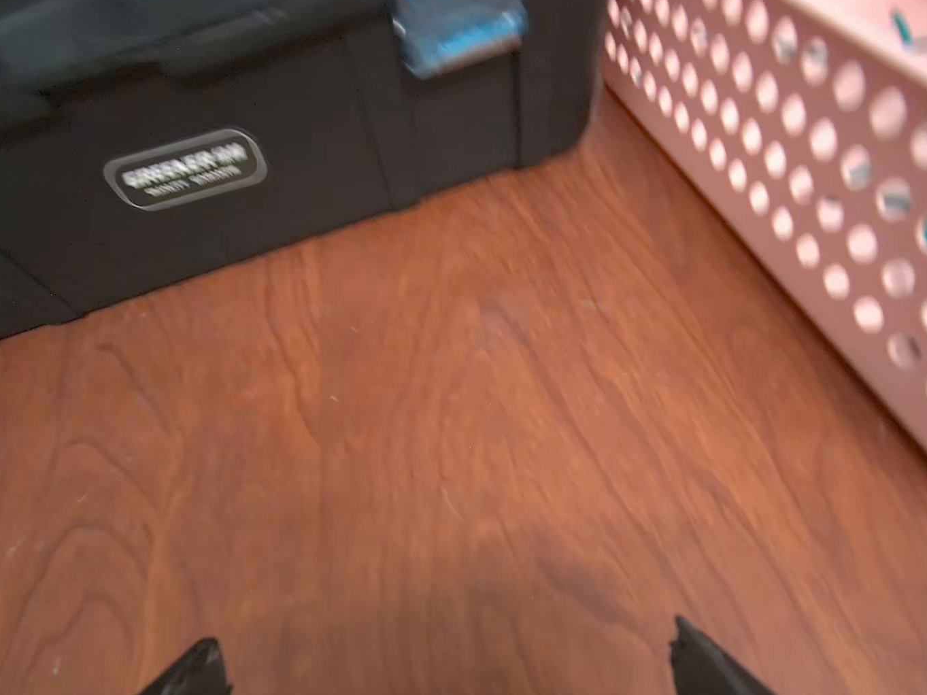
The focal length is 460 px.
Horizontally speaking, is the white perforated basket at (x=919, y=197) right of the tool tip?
Yes

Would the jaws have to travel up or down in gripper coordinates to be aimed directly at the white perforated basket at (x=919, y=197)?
Up

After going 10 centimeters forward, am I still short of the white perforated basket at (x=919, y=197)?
No

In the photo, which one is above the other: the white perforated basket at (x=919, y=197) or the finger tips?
The white perforated basket at (x=919, y=197)

